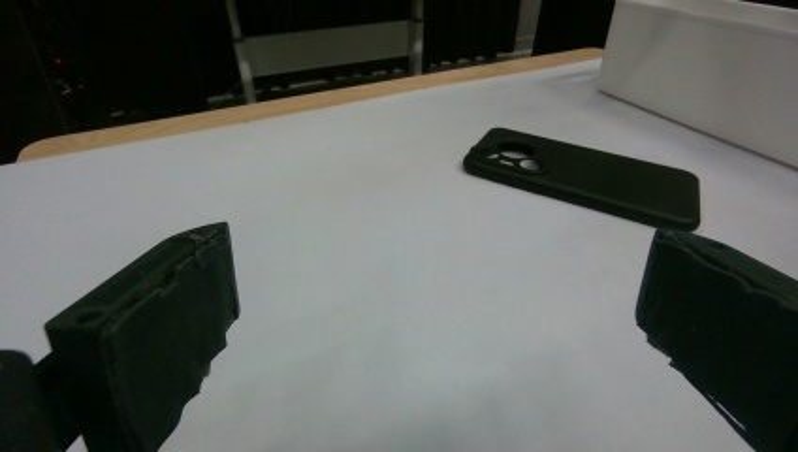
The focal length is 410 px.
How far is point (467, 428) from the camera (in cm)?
16.4
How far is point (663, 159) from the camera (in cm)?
34.1
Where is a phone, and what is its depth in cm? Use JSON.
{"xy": [582, 176], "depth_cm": 30.0}
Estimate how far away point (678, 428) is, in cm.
16.4
